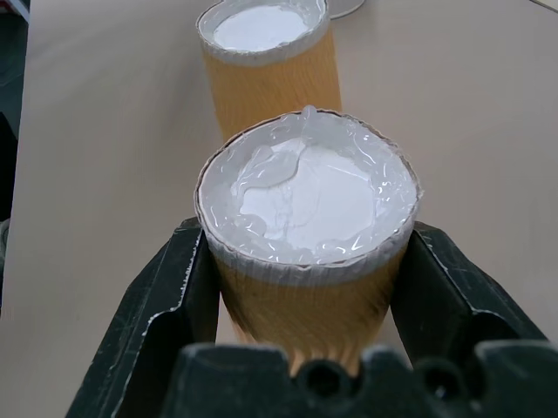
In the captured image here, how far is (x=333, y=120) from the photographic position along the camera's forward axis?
0.301 ft

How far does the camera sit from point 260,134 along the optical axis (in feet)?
0.301

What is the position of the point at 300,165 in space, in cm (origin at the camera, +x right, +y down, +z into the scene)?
(0.6, -1.1, 8.5)

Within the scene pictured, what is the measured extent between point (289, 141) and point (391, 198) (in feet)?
0.099

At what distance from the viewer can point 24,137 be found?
0.815ft

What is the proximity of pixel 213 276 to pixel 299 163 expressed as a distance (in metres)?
0.034

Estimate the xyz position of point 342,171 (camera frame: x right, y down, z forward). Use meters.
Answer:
(0.016, -0.009, 0.083)

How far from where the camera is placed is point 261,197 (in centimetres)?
7.9

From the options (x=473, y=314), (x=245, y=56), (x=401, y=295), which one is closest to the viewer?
(x=473, y=314)

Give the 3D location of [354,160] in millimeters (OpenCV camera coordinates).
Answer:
(20, -12, 84)

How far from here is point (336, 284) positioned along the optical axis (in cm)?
6.8

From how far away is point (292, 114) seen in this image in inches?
3.70

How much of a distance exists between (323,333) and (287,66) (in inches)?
3.43

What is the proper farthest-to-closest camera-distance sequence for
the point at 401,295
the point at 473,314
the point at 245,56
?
1. the point at 245,56
2. the point at 401,295
3. the point at 473,314

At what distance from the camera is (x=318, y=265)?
66mm

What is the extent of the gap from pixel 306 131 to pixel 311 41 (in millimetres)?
45

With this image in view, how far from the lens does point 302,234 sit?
0.072 m

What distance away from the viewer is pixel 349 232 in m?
0.072

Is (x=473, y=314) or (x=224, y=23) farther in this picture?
(x=224, y=23)

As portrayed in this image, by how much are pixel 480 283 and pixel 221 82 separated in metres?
0.106

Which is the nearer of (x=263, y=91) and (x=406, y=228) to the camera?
(x=406, y=228)
